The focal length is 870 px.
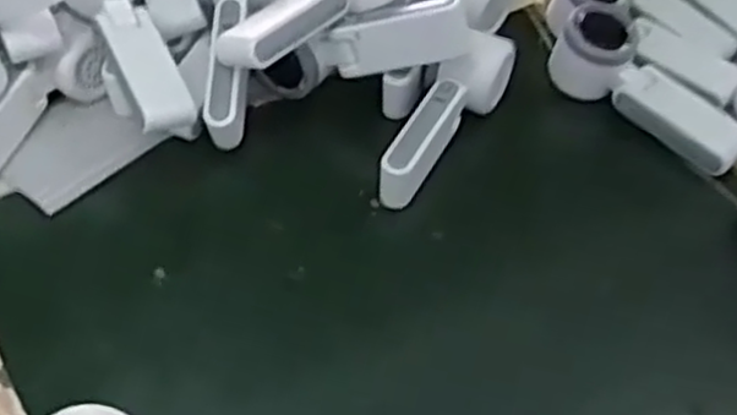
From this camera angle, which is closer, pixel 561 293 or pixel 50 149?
pixel 561 293

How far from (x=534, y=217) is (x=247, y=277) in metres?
0.204

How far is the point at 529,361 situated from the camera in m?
0.552

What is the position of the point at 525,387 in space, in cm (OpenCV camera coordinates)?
(10.0, 11.5, 54.3)

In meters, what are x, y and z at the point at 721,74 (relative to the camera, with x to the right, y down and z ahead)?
(0.297, -0.111, 0.742)

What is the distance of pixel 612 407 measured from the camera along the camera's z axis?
0.530m

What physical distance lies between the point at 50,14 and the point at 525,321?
1.315 ft

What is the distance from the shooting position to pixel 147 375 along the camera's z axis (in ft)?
1.702

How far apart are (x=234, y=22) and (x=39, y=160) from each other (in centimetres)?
17.5

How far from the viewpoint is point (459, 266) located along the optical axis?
598 millimetres

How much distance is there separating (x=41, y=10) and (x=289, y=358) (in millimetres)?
306

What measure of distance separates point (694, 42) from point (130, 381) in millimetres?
542

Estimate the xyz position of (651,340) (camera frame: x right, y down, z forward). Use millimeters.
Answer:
(183, 87, 552)

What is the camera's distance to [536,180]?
0.647m

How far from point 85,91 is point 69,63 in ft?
0.115

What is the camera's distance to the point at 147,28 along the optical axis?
0.650m

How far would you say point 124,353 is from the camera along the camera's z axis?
533 mm

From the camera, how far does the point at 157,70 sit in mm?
634

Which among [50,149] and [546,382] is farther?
[50,149]

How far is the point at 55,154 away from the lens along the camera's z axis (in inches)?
25.45

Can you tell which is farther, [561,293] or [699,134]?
[699,134]
